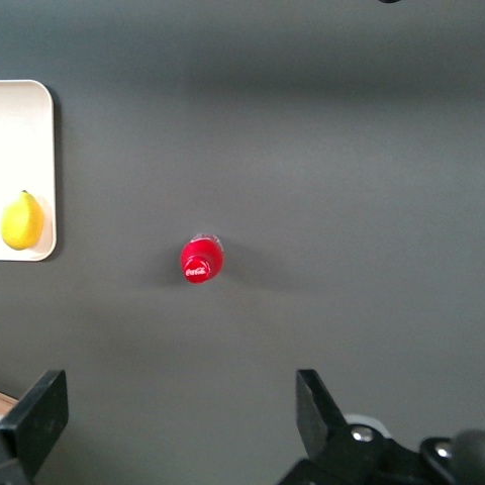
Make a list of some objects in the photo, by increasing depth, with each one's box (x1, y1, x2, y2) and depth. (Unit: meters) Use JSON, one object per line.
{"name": "red coca-cola bottle", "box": [180, 234, 223, 284], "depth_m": 0.401}
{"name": "yellow pear", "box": [1, 190, 44, 251], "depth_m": 0.546}

